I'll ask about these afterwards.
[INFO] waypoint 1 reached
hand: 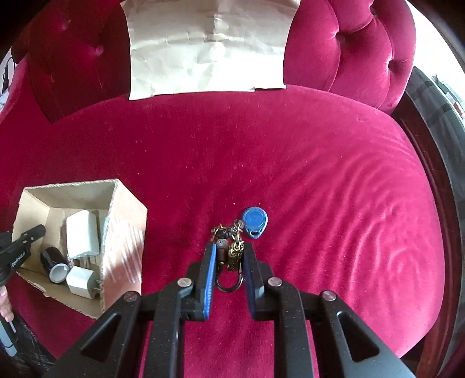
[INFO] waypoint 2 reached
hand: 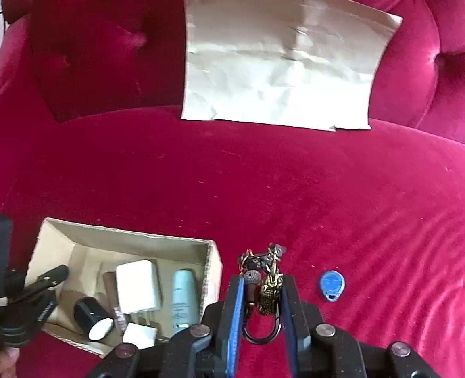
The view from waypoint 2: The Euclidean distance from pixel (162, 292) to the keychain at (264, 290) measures seventeen centimetres.
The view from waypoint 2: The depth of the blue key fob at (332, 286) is twenty-three centimetres.
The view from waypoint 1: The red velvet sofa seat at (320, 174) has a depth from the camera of twenty-one centimetres.
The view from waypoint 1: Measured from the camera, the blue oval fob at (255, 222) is eighteen centimetres away.
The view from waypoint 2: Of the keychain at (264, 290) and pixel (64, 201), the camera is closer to the keychain at (264, 290).
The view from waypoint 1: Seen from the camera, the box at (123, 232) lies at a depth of thirteen centimetres.
